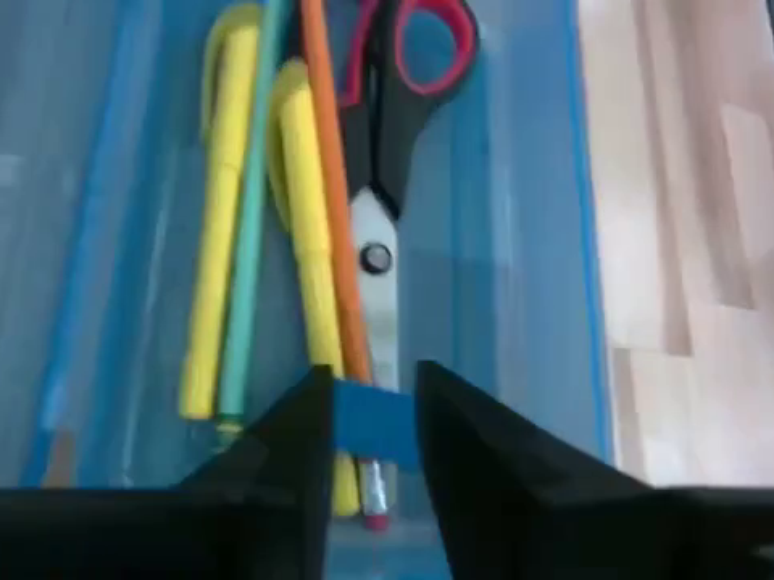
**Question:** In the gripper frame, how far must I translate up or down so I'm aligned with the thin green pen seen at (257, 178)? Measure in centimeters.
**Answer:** For the arm to point straight at the thin green pen seen at (257, 178), its up/down shift in gripper coordinates is 3.4cm up.

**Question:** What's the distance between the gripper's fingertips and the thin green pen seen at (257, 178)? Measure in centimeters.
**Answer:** Right now, the thin green pen seen at (257, 178) is 8.4cm from the gripper tips.

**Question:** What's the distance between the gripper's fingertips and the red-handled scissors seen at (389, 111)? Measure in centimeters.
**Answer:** Right now, the red-handled scissors seen at (389, 111) is 11.0cm from the gripper tips.

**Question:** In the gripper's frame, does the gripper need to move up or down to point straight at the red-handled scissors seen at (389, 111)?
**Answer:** In gripper coordinates, the vertical direction toward the red-handled scissors seen at (389, 111) is up.

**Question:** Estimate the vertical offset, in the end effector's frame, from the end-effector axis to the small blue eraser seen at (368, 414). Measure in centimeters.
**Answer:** The up/down move of the end effector in its own frame that lines it up with the small blue eraser seen at (368, 414) is 2.9cm down.

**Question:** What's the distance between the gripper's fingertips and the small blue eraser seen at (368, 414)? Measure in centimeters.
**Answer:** Right now, the small blue eraser seen at (368, 414) is 4.6cm from the gripper tips.

